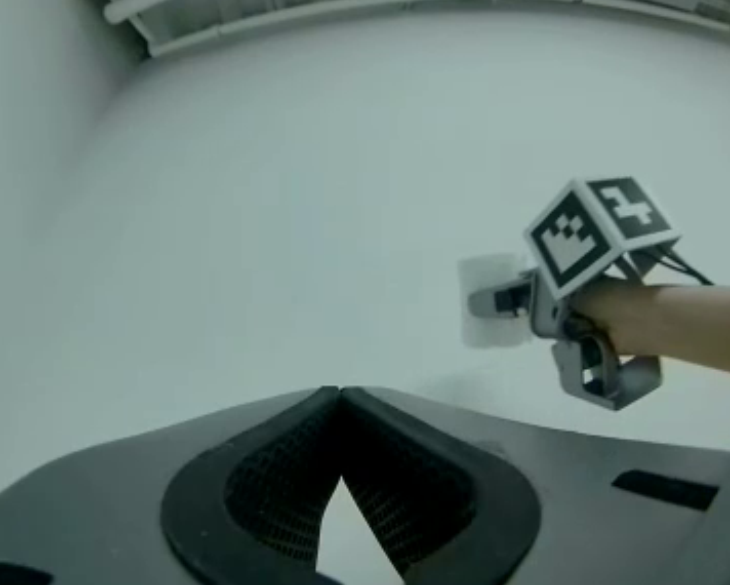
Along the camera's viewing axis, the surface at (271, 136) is 686 millimetres out.
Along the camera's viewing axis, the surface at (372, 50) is 827 millimetres out.
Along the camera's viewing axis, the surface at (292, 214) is 587 millimetres out.
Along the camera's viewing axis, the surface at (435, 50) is 805 millimetres out.
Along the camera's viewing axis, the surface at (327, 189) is 606 millimetres out.
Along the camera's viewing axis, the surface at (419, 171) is 609 millimetres out.
